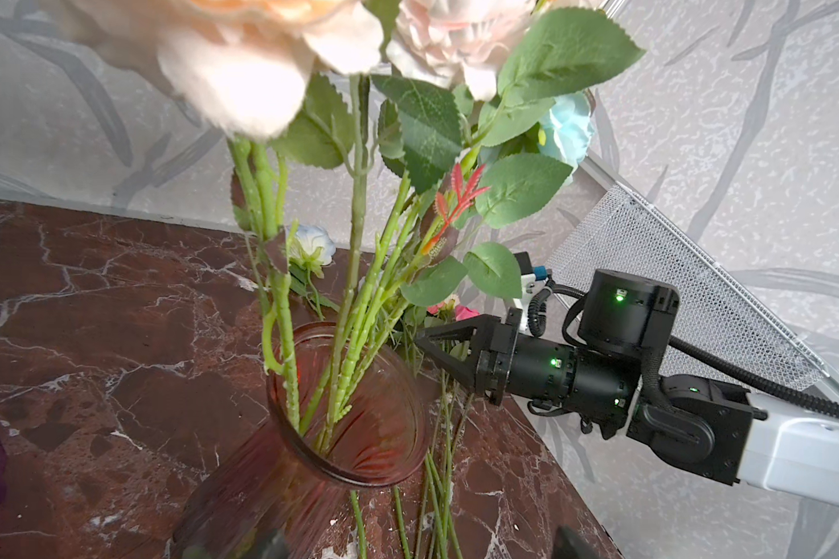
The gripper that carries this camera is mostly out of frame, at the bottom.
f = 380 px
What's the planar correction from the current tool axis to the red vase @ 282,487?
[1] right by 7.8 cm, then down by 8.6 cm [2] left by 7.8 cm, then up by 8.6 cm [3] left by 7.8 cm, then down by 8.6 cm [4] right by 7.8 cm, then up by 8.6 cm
3

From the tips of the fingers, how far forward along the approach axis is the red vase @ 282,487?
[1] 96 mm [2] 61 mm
1

